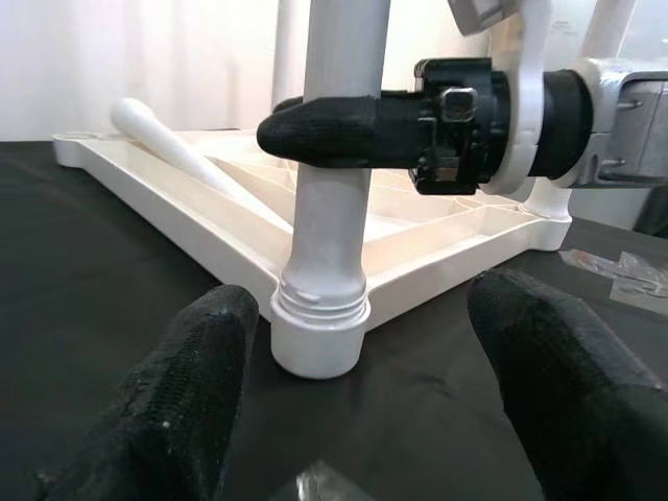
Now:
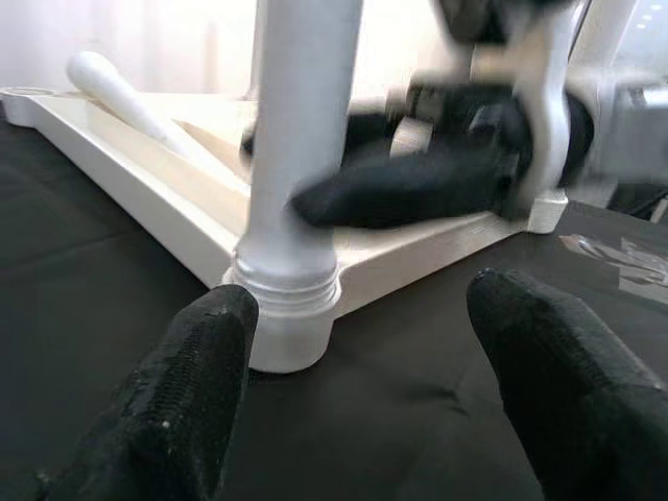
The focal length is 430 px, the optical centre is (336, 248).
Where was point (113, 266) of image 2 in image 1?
[156, 284]
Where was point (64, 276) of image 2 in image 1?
[117, 292]
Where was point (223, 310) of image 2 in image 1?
on the gripper
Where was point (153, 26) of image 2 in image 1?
[183, 70]
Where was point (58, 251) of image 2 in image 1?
[111, 271]
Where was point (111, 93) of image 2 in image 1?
[149, 134]
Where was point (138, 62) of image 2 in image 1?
[169, 102]
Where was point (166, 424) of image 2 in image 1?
on the gripper
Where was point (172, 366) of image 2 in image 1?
on the gripper
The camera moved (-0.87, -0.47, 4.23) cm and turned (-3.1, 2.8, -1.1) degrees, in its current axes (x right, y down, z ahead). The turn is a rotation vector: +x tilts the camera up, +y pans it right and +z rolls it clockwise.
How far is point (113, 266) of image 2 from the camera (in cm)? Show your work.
Same point in image 1: (156, 284)
Lens distortion: small
Without the rotation = (156, 284) rotated by (3.1, -2.8, 1.1) degrees = (131, 257)
Shift in x = 131 − 113 = 18 px
Pixels from centre = 131 − 336 = -205 px
Depth = (focal length × move right − pixels from centre × move ahead) ÷ shift = (430 × (-0.87) − (-205) × 4.23) ÷ 18 = (-374.1 − (-867.15)) ÷ 18 = 493.05 ÷ 18 = 27.4 cm
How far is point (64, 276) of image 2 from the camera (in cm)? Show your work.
Same point in image 1: (117, 292)
Lens distortion: small
Without the rotation = (117, 292) rotated by (3.1, -2.8, 1.1) degrees = (90, 265)
Shift in x = 90 − 64 = 26 px
Pixels from centre = 90 − 336 = -246 px
Depth = (focal length × move right − pixels from centre × move ahead) ÷ shift = (430 × (-0.87) − (-246) × 4.23) ÷ 26 = (-374.1 − (-1040.58)) ÷ 26 = 666.48 ÷ 26 = 25.6 cm
